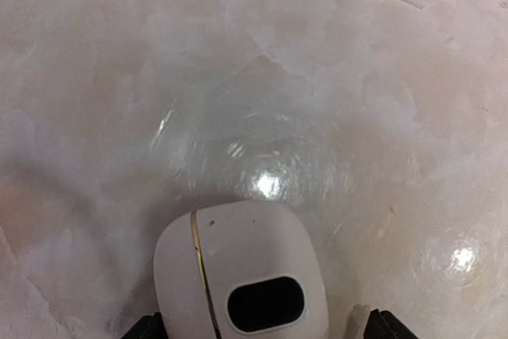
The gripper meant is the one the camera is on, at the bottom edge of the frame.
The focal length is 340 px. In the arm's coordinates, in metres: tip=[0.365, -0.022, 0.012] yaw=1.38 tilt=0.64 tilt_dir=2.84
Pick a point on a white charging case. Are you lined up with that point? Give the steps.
White charging case: at (239, 302)
Where the gripper would land if it went straight down: (265, 331)
Gap right in the image ≈ -0.008 m
Gap up in the image ≈ 0.013 m
Image right, in the arm's axes = (cos(yaw), sin(yaw)) = (cos(1.38), sin(1.38)) = (0.190, 0.982)
Image up, in the arm's axes = (-sin(yaw), cos(yaw)) = (-0.982, 0.190)
Move = gap right × image right + gap up × image up = -0.008 × (0.190, 0.982) + 0.013 × (-0.982, 0.190) = (-0.014, -0.005) m
Goal = tip + move = (0.365, -0.022) + (-0.014, -0.005) = (0.351, -0.027) m
Length of the move = √((-0.014)² + (-0.005)²) = 0.015 m
Lined up (within 0.02 m)? 0.015 < 0.02, so yes
